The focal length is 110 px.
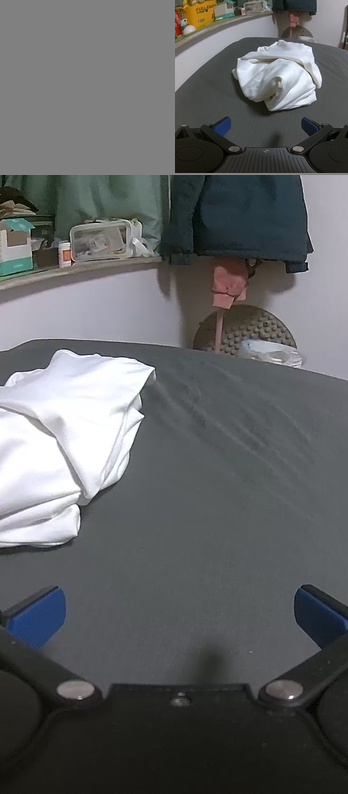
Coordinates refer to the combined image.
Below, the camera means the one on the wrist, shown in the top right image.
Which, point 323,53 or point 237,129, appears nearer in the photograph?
point 237,129

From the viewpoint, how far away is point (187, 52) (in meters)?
0.387

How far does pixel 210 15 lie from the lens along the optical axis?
804mm

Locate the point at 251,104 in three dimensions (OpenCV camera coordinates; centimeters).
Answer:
(-2.5, 4.6, 27.0)

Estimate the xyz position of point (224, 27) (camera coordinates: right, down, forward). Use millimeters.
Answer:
(-224, -353, 561)

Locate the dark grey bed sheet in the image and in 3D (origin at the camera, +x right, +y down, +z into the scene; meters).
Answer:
(200, 95), at (-0.196, 0.026, 0.316)

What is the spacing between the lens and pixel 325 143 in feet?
0.190

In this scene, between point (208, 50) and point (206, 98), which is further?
point (208, 50)

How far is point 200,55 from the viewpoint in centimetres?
46.1

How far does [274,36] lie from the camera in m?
1.498

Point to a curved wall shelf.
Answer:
(208, 28)

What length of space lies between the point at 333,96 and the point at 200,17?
3.564 ft

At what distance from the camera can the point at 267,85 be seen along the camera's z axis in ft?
0.725

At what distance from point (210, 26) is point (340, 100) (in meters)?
0.615

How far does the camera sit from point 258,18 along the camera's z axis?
3.074ft

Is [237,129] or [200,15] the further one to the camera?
[200,15]

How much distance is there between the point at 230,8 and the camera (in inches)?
34.16

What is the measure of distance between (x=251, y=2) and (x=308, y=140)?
56.42 inches

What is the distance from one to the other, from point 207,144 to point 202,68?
19.10 inches

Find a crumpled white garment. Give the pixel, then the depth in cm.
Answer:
(278, 76), 20.5 cm
